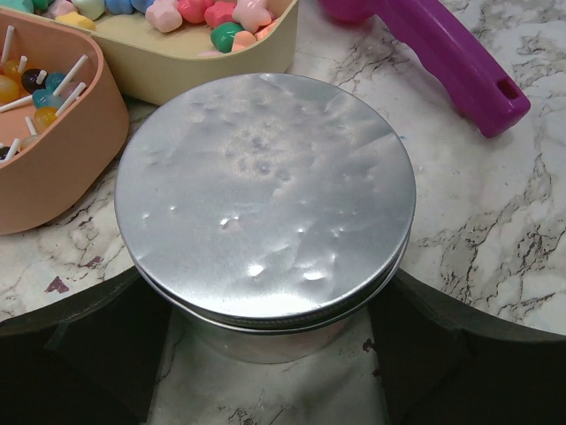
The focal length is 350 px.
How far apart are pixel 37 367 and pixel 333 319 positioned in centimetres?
6.0

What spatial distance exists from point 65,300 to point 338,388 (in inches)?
3.72

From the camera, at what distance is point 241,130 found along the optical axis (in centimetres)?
9.9

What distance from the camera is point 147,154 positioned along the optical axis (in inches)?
3.69

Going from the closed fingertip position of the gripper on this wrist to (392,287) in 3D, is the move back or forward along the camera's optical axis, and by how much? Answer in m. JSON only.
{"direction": "back", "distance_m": 0.041}

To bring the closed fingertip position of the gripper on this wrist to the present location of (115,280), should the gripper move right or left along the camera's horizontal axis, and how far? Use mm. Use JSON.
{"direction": "left", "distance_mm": 47}

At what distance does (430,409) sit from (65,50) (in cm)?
22.7

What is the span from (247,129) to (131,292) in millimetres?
59

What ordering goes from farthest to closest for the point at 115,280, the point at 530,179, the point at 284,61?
the point at 284,61, the point at 530,179, the point at 115,280

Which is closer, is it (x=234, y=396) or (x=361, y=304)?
(x=361, y=304)

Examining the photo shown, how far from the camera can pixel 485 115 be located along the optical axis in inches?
7.55

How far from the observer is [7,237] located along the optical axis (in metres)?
0.16

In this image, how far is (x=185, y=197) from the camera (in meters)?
0.09

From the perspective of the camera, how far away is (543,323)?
0.14 metres

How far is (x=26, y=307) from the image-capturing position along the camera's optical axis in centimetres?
14.4

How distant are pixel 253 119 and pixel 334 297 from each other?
2.23 inches

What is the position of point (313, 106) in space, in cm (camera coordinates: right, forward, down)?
(0.8, 10.4, -3.3)

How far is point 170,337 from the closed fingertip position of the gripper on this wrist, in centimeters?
5.0

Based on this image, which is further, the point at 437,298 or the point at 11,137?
the point at 11,137

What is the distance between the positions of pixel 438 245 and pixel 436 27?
0.13 meters

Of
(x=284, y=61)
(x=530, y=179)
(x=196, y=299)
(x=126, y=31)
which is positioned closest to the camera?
(x=196, y=299)

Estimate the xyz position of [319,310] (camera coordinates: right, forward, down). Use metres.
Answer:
(0.007, 0.075, 0.020)

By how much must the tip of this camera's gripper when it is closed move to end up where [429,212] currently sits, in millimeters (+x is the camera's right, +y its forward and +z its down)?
(77, 21, -21)

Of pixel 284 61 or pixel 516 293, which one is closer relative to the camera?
pixel 516 293

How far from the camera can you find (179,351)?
0.441ft

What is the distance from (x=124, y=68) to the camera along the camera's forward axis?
183 mm

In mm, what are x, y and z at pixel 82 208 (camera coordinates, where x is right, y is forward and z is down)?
(-100, 170, -4)
